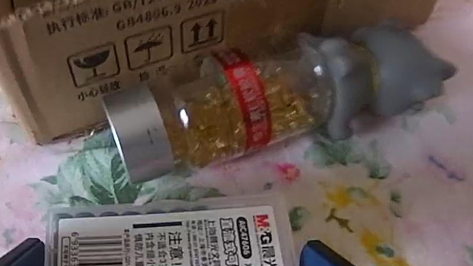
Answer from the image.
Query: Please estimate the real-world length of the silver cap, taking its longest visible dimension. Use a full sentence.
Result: The real-world length of the silver cap comes to approximately 3.7 cm.
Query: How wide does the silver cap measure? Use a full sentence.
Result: From the image, the width of the silver cap is estimated at 1.9 cm.
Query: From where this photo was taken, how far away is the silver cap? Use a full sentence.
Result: The estimated depth of the silver cap from the camera is 16.6 cm.
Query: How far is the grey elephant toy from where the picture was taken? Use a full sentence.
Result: The grey elephant toy has a depth from the camera of 18.3 cm.
